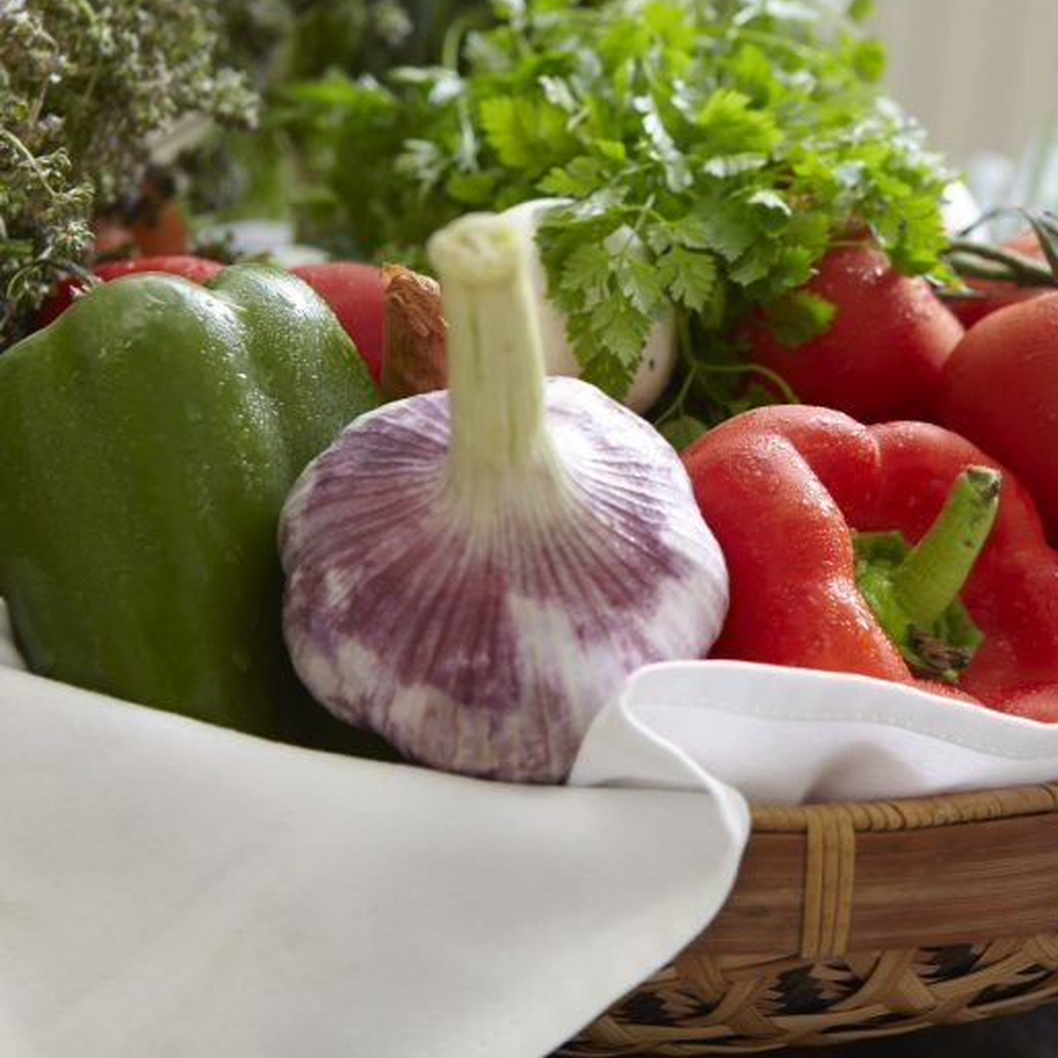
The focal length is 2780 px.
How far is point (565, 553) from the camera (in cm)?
44.9
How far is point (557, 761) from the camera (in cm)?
45.4
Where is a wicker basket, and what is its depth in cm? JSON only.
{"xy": [933, 917], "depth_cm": 45.5}
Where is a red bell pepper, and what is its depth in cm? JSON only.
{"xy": [841, 553], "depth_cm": 48.4}
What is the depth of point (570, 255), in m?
0.537
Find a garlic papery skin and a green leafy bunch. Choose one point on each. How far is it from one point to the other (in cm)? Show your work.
Garlic papery skin: at (494, 541), depth: about 44.6 cm
Green leafy bunch: at (641, 165), depth: about 55.1 cm
Offset in the image plane: about 7.4 cm
Depth offset = 55.1 - 44.6 = 10.5 cm
Distance = sqrt(offset in the image plane^2 + depth offset^2) = sqrt(7.4^2 + 10.5^2) = 12.8 cm
